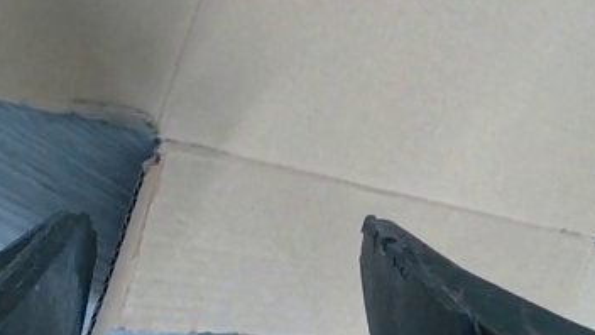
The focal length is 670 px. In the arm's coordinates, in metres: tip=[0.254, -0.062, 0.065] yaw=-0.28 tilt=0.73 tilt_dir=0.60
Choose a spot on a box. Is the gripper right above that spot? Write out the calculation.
Box: pixel (480, 24)
Going straight down, the gripper lands at: (136, 160)
Gap right in the image ≈ 0.135 m
Gap up in the image ≈ 0.030 m
Image right, in the arm's axes = (cos(yaw), sin(yaw)) = (cos(-0.28), sin(-0.28)) = (0.961, -0.276)
Image up, in the arm's axes = (-sin(yaw), cos(yaw)) = (0.276, 0.961)
Move = gap right * image right + gap up * image up = 0.135 * (0.961, -0.276) + 0.030 * (0.276, 0.961) = (0.138, -0.008) m
Goal = tip + move = (0.254, -0.062) + (0.138, -0.008) = (0.392, -0.070) m
Distance to move = sqrt(0.138^2 + (-0.008)^2) = 0.138 m
Lined up (within 0.02 m)? 0.138 >= 0.02, so no
